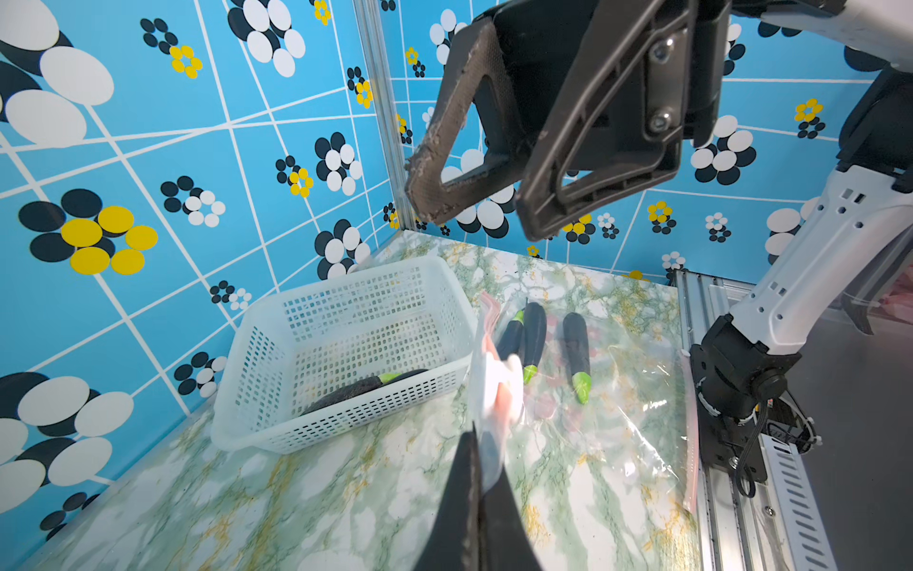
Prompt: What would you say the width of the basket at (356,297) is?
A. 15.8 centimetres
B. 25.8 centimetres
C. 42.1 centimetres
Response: B

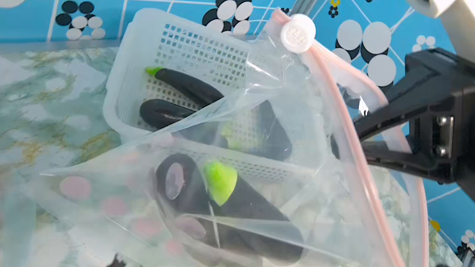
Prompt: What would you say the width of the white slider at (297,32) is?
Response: 1.6 centimetres

